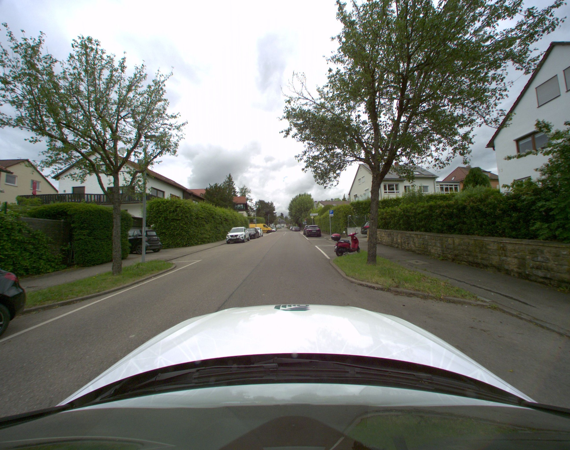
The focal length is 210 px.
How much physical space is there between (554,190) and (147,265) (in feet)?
40.4

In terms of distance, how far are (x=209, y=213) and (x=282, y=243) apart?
9460mm

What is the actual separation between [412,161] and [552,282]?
437 centimetres

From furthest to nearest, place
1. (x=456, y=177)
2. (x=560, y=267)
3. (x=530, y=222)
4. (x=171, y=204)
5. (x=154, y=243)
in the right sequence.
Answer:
(x=456, y=177), (x=171, y=204), (x=154, y=243), (x=530, y=222), (x=560, y=267)

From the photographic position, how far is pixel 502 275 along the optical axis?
214 inches

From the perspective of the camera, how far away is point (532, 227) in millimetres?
5248

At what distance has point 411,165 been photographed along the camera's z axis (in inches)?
308

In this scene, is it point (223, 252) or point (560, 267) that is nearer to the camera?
point (560, 267)

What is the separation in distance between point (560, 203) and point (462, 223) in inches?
117

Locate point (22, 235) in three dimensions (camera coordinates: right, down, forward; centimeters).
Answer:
(-932, 41, 748)

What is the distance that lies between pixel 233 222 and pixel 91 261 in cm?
2071

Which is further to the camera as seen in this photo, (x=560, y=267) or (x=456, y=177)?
(x=456, y=177)

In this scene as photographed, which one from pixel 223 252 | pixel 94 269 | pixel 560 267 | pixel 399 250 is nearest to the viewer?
pixel 560 267

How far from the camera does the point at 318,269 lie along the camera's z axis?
7413 mm

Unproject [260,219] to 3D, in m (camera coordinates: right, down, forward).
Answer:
(-8.73, -1.25, 66.37)

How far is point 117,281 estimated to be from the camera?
643 cm

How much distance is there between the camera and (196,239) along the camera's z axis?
1914 cm

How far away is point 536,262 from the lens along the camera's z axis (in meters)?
4.86

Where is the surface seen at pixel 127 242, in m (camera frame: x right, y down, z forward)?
(-8.48, 0.95, 11.21)

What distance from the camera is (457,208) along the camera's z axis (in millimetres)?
7414

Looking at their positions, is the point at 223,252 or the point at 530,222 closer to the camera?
the point at 530,222

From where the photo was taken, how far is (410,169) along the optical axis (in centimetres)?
791

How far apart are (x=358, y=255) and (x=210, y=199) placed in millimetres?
51392
